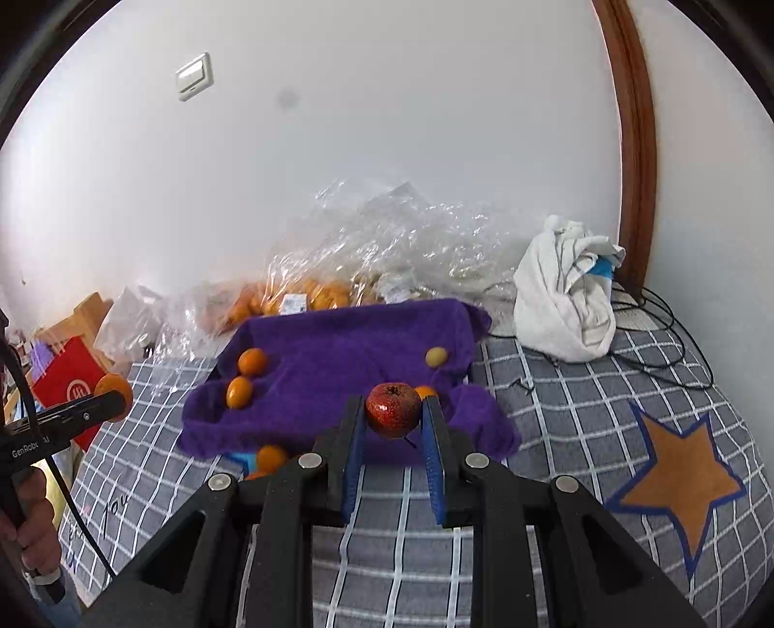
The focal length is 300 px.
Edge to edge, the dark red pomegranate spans 2.1 cm.
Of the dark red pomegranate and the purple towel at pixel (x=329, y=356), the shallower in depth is the dark red pomegranate.
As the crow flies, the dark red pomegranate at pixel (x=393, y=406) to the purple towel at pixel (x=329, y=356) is 28.7 cm.
